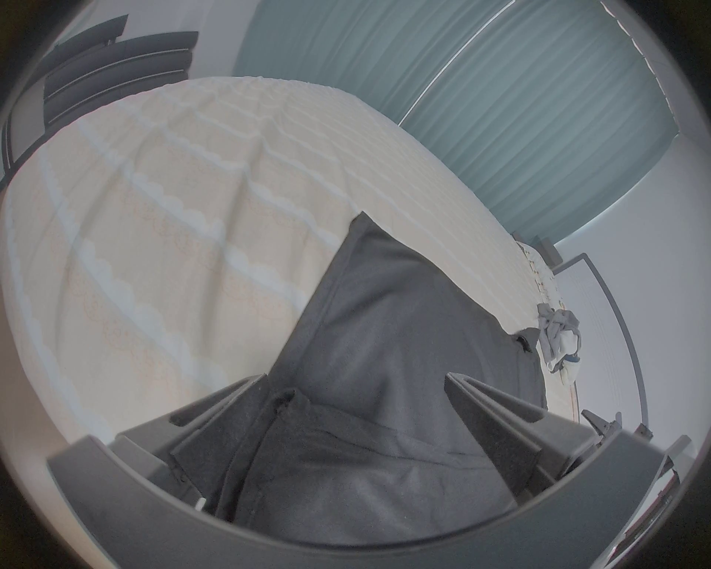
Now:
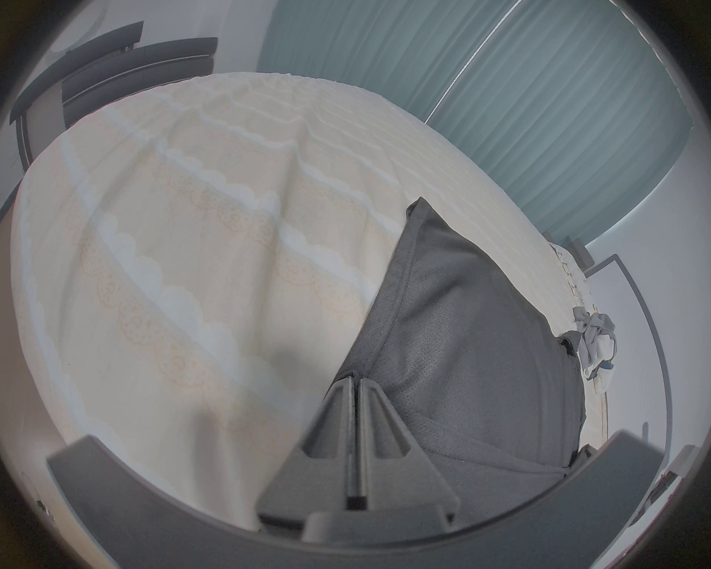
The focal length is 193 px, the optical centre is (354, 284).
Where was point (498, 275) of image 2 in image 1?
[442, 279]
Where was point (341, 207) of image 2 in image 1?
[284, 225]
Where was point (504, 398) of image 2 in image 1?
[437, 394]
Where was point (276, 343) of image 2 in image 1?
[220, 346]
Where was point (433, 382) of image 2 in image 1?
[355, 379]
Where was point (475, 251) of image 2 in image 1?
[418, 258]
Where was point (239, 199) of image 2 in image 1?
[192, 225]
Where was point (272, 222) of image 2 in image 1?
[219, 246]
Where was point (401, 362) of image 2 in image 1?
[323, 361]
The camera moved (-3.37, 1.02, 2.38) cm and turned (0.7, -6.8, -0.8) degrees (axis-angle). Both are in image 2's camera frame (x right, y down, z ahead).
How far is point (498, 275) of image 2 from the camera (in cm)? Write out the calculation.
Same point in image 1: (442, 279)
Lens distortion: too large to triangulate
Estimated depth ≈ 20.9 cm
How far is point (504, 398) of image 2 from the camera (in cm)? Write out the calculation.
Same point in image 1: (437, 394)
Lens distortion: too large to triangulate
Estimated depth ≈ 12.6 cm
